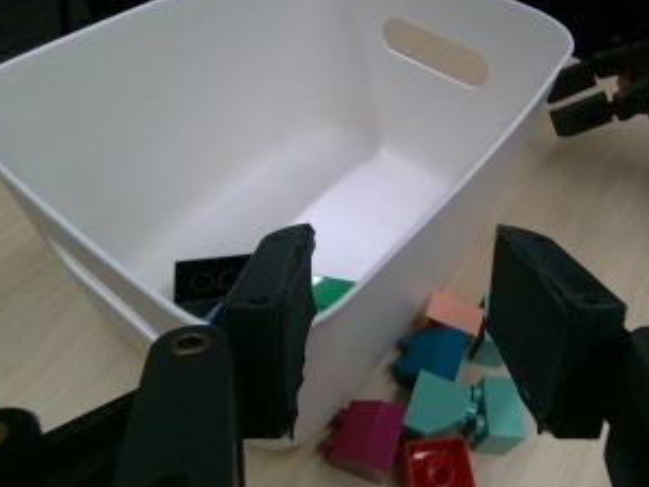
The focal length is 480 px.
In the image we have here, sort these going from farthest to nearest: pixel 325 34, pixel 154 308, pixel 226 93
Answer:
pixel 325 34, pixel 226 93, pixel 154 308

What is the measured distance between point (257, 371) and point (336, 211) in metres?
0.28

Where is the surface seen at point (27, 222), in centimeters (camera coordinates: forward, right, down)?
(34.6, -20.5, -1.5)

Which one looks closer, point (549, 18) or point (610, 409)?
point (610, 409)

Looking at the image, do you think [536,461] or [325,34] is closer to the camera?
[536,461]

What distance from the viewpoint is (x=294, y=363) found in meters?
0.08

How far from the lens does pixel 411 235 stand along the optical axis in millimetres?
158

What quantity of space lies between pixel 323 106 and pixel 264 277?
1.055ft

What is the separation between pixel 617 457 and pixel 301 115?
1.132 feet

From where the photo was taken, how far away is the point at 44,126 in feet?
0.75

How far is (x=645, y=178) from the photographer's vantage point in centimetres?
39.7

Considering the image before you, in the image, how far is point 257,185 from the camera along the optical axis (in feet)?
1.19

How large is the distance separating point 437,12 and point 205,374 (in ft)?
0.98

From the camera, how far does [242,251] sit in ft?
1.07

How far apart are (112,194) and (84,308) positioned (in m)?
0.08

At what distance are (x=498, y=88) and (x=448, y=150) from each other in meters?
0.07

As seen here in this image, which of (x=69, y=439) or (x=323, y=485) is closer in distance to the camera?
(x=69, y=439)

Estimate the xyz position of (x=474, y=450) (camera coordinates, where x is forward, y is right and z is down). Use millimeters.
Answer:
(251, 81, 112)

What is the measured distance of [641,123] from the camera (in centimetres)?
44.8

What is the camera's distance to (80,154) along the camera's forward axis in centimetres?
25.0

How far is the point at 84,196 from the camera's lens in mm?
264

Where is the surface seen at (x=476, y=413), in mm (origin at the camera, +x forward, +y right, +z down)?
(244, 80, 89)

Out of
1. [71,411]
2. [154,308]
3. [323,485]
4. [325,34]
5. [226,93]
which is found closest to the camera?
[154,308]
